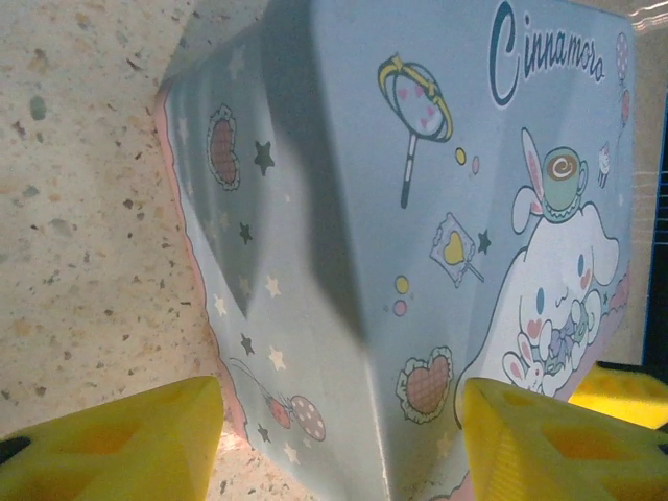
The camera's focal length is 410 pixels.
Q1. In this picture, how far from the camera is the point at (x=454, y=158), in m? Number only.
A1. 0.080

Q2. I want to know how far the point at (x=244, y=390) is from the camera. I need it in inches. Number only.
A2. 4.6

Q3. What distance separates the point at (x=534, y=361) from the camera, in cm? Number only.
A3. 11.7

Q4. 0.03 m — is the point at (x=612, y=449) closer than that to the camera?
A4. No.

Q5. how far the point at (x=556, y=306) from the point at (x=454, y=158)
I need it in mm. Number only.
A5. 73

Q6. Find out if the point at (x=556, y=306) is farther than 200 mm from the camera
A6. No.

